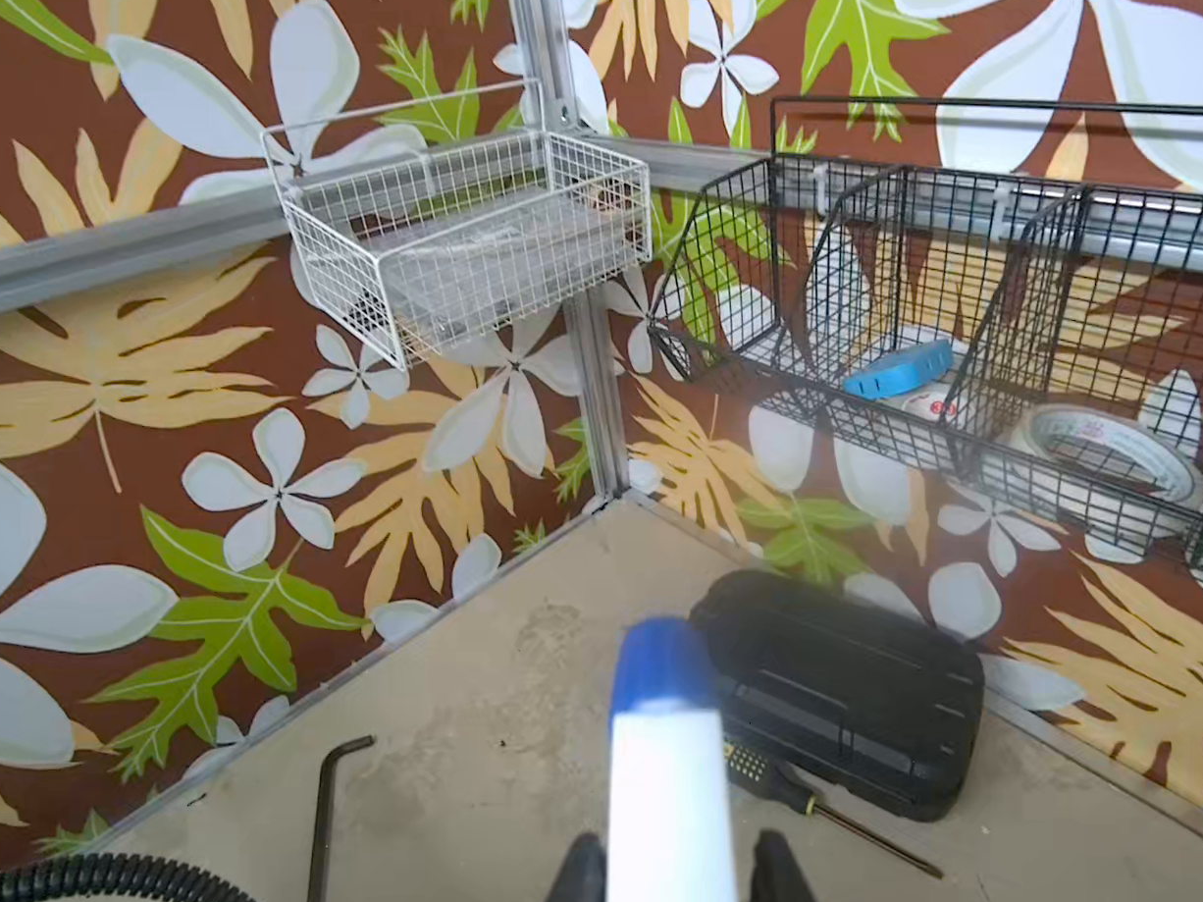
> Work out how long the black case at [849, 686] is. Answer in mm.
244 millimeters end to end.
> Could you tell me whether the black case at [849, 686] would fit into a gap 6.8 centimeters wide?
No
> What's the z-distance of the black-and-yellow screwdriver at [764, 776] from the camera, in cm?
Roughly 52.3 centimeters.
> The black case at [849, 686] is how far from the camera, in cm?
52.7 centimeters or so.
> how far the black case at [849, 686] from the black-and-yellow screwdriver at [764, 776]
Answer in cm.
Roughly 9.4 centimeters.
